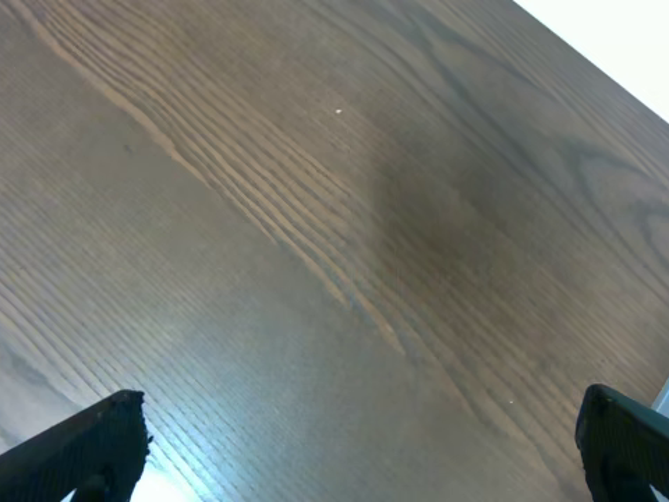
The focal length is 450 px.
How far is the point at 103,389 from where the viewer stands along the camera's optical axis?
34.4 centimetres

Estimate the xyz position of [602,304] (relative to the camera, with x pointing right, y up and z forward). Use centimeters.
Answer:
(24.0, -4.8, 39.3)

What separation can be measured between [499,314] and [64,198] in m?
0.374

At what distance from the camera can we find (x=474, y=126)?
422 mm

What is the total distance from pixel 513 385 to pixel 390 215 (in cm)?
17.6

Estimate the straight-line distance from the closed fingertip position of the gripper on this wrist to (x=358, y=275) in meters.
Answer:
0.286

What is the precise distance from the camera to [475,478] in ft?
1.153

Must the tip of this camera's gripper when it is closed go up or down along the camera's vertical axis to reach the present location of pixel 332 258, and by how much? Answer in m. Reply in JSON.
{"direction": "up", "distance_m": 0.028}

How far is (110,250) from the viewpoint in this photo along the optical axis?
36.8cm

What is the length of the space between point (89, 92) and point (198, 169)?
0.117 meters

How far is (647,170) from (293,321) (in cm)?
37.0

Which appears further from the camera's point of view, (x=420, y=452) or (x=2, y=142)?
(x=2, y=142)

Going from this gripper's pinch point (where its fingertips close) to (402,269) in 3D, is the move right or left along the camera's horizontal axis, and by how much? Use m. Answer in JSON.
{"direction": "right", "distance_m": 0.055}

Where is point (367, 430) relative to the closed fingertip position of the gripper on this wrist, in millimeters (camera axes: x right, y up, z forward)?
(23, -106, 257)

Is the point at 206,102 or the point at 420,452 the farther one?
the point at 206,102

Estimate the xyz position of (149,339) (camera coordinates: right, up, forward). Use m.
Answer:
(-0.142, -0.068, 0.355)

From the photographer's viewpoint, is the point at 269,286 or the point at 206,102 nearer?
the point at 269,286

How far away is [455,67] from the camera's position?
0.435m

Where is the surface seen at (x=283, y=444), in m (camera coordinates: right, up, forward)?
(-0.038, -0.147, 0.345)

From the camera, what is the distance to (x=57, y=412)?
0.338 m

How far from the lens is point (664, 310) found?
1.301ft

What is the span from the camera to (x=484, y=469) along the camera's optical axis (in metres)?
0.353

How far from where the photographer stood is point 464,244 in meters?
0.395

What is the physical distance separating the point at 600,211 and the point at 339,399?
0.970ft

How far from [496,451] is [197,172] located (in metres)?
0.338
